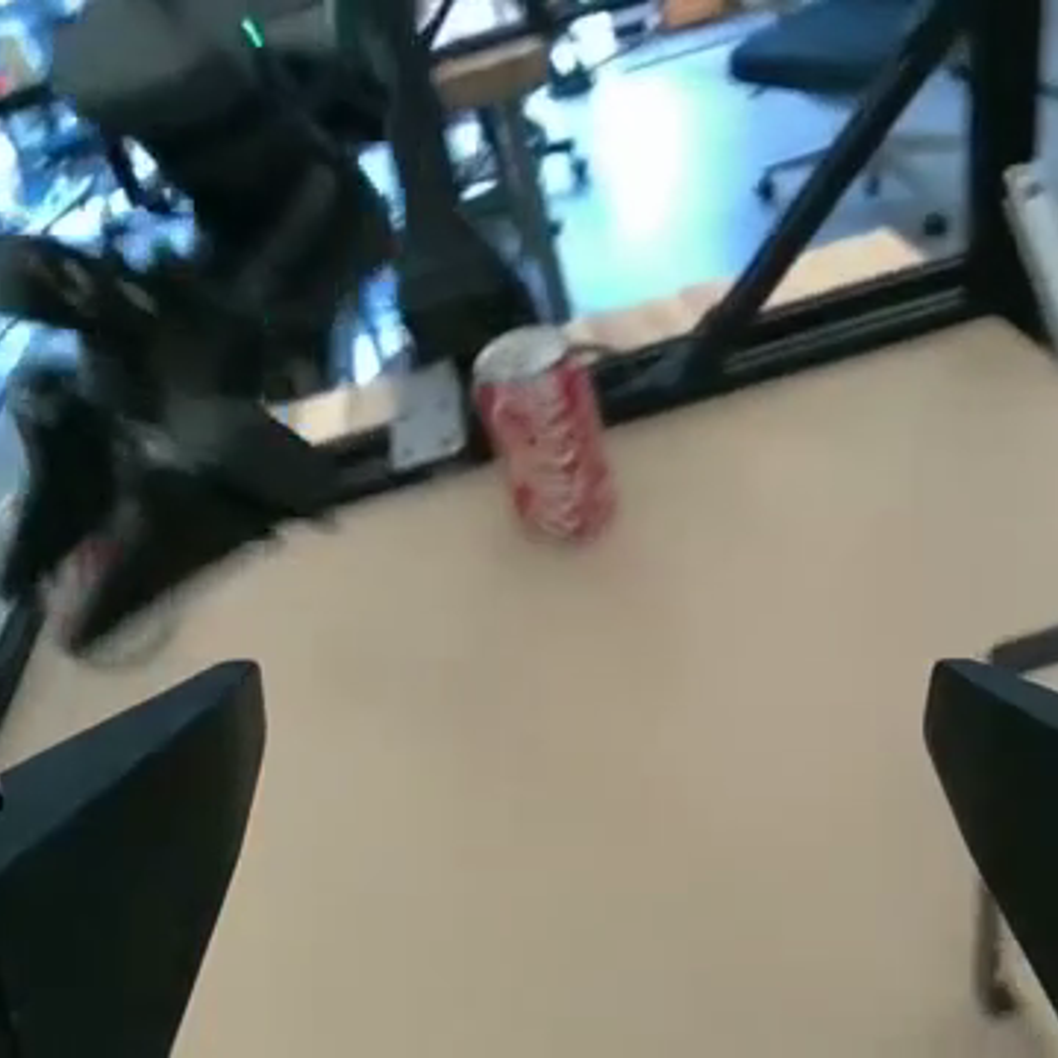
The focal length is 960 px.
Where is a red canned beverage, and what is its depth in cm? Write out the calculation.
Location: (536, 398)
Edges: (514, 334), (583, 540)
Apparent span = √((583 - 514)² + (540 - 334)²) = 217 px
True span ≈ 13.7 cm
Depth = focal length · true span / apparent span = 960 · 13.7 / 217 = 60.6 cm
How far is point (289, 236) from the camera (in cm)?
34.9
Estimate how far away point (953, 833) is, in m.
0.40
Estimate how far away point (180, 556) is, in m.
0.34
